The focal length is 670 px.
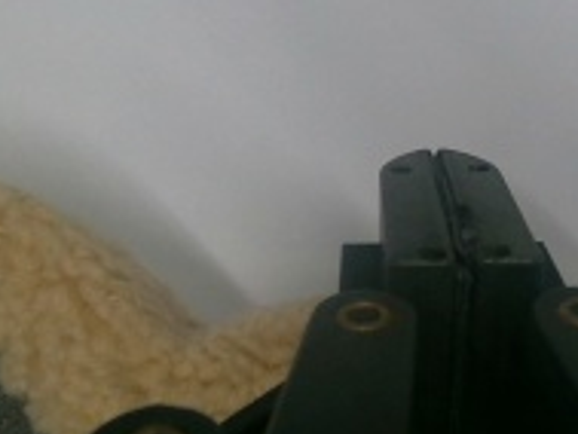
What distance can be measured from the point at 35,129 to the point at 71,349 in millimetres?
65

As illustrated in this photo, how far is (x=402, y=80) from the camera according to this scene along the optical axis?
13.8 cm

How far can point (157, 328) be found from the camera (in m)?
0.094

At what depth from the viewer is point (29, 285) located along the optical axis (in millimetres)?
93

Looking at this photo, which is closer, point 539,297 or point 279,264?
point 539,297

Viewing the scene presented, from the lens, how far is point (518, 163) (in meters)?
0.132

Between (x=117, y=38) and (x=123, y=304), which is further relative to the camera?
(x=117, y=38)

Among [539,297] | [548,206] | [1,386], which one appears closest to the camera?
[539,297]

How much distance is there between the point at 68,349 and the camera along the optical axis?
91mm

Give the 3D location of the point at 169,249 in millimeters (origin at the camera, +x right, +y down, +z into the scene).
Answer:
(-22, 6, 133)

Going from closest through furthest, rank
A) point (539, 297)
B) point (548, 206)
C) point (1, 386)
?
point (539, 297), point (1, 386), point (548, 206)

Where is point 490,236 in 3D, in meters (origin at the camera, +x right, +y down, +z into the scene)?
(0.024, 0.002, 0.078)

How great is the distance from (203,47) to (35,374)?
77 mm

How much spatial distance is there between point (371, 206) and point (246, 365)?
5.0cm

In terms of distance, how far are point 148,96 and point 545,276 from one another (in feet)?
0.303

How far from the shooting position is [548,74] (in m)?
0.136

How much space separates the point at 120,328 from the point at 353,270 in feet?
0.106

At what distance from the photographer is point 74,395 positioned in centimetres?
9.0

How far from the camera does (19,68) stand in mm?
144

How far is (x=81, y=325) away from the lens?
0.302 feet

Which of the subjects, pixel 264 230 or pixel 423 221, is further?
pixel 264 230

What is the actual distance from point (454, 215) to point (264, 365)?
0.033m

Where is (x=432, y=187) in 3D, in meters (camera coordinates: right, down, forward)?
(0.020, -0.004, 0.091)
